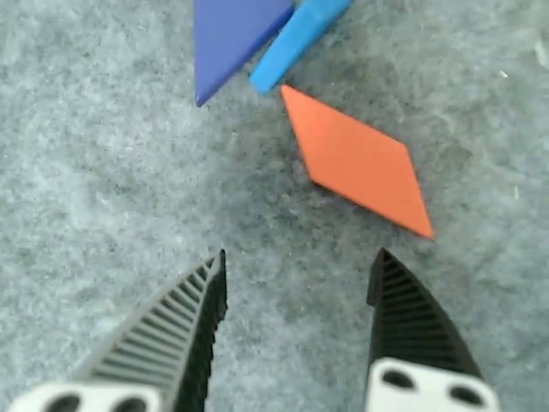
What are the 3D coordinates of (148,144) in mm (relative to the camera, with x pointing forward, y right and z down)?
(147, -47, -23)

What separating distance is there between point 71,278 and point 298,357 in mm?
94

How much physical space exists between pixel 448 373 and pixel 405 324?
0.017 meters

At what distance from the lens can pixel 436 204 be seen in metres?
0.146

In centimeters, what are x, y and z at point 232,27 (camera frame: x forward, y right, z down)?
(13.5, -1.4, -6.2)

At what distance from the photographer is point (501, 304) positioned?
14.8cm

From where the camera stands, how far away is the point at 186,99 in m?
0.145

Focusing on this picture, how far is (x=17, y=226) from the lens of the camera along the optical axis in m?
0.151

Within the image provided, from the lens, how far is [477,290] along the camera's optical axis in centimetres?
14.8

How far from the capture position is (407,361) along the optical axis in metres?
0.081

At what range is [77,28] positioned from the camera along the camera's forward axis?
145mm

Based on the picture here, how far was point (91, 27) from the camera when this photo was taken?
0.474ft

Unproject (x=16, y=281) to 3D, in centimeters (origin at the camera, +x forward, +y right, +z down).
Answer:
(15.3, -10.1, 3.0)

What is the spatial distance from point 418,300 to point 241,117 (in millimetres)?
88

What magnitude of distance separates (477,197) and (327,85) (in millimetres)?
70

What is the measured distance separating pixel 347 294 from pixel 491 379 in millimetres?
65

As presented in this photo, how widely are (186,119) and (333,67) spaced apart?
5.8cm

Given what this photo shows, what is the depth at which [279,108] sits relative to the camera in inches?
5.70
